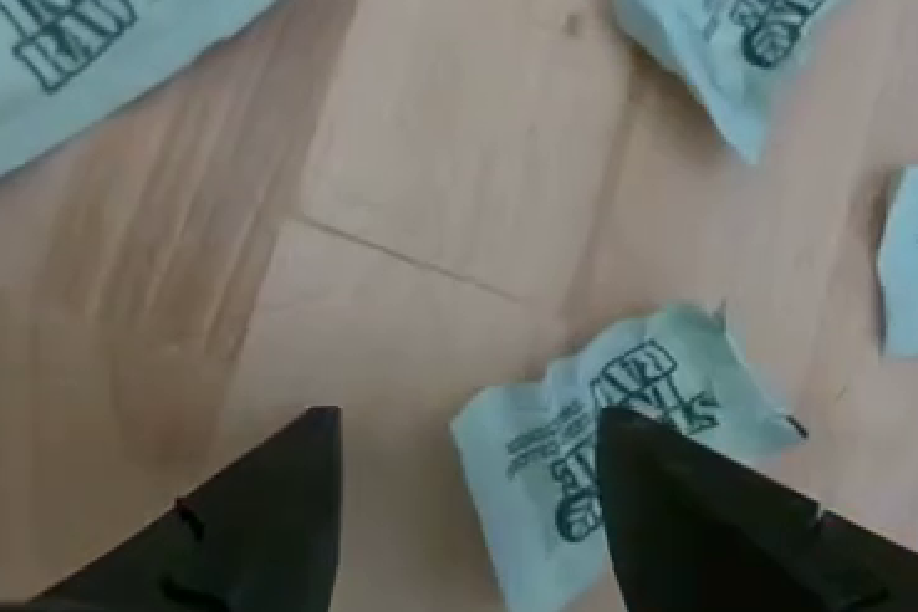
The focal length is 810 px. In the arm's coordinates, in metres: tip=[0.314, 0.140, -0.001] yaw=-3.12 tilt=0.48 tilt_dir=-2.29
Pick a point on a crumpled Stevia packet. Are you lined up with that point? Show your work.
Crumpled Stevia packet: pixel (533, 491)
Spot straight below the gripper: (441, 428)
Offset right in the image: about 0.015 m
Offset up in the image: about -0.010 m
Image right, in the arm's axes = (cos(yaw), sin(yaw)) = (cos(-3.12), sin(-3.12)) = (-1.000, -0.022)
Image up, in the arm's axes = (-sin(yaw), cos(yaw)) = (0.022, -1.000)
Move = offset right * image right + offset up * image up = 0.015 * (-1.000, -0.022) + (-0.010) * (0.022, -1.000) = (-0.015, 0.010) m
Goal = tip + move = (0.314, 0.140) + (-0.015, 0.010) = (0.299, 0.150) m
Distance to move = sqrt((-0.015)^2 + 0.010^2) = 0.018 m
Lined up (within 0.02 m)? 0.018 < 0.02, so yes
